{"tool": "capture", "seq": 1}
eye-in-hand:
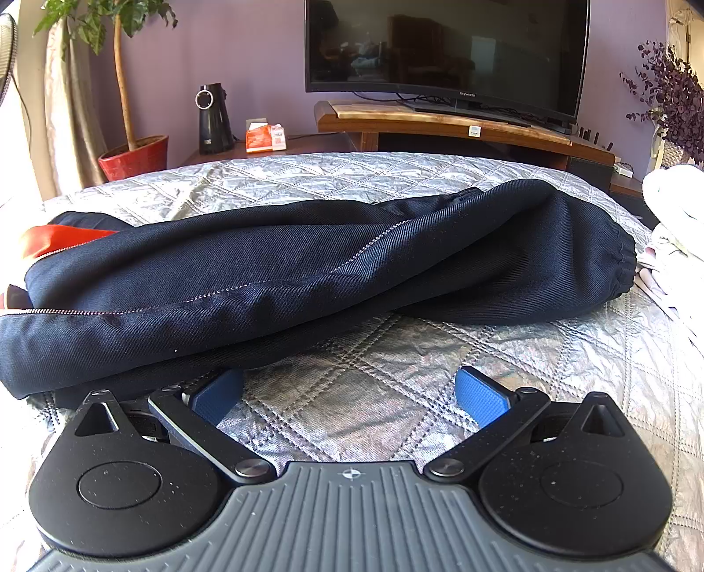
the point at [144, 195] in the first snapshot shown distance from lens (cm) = 34.5
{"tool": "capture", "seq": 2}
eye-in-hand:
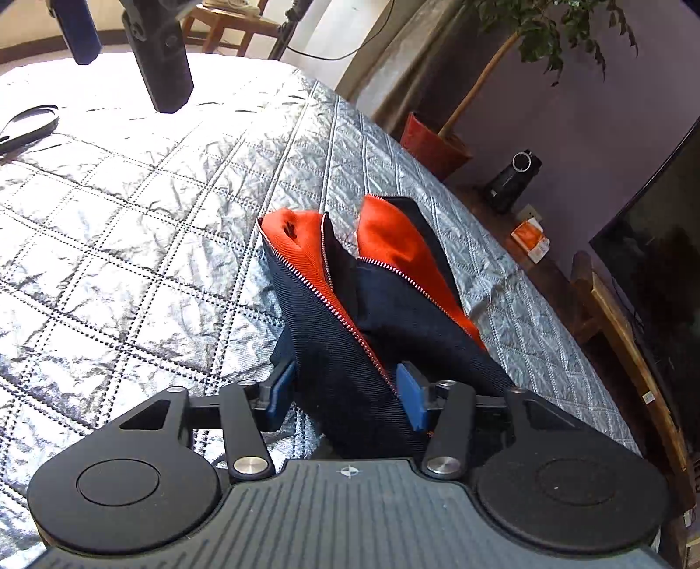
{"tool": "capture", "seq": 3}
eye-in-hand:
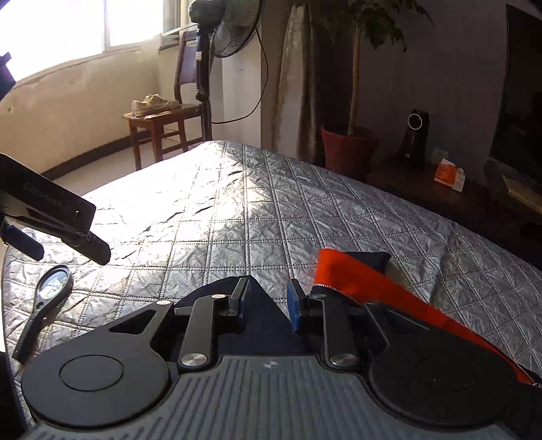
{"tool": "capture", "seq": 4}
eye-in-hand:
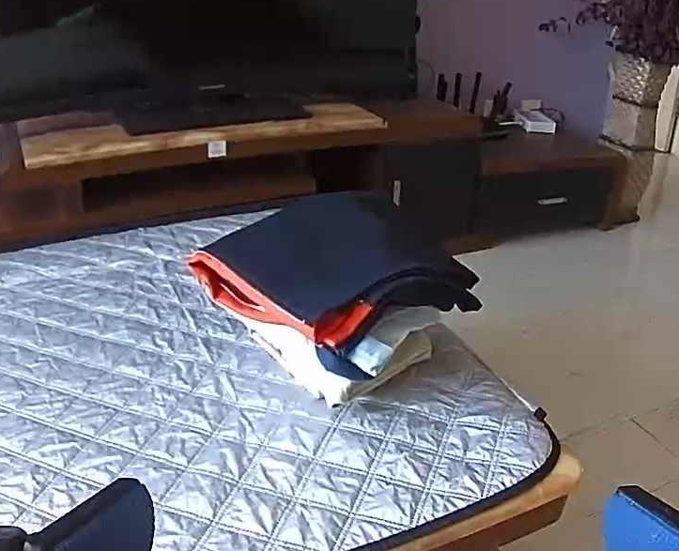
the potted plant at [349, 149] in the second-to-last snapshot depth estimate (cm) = 90.1
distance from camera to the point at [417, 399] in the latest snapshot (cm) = 70.3
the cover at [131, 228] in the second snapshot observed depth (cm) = 18.4
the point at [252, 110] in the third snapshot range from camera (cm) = 111.1
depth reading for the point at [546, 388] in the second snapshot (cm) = 31.3
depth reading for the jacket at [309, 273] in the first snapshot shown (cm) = 15.5
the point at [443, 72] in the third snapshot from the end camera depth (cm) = 100.2
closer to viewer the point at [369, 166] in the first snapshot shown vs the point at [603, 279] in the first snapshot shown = point at [603, 279] in the first snapshot shown
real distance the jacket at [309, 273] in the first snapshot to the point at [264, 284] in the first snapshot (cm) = 2.4
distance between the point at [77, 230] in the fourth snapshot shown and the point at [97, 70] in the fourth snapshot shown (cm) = 36.6
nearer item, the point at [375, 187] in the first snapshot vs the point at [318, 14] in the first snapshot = point at [375, 187] in the first snapshot
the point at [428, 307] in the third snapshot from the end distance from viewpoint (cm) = 19.1
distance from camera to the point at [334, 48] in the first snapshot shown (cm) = 77.9
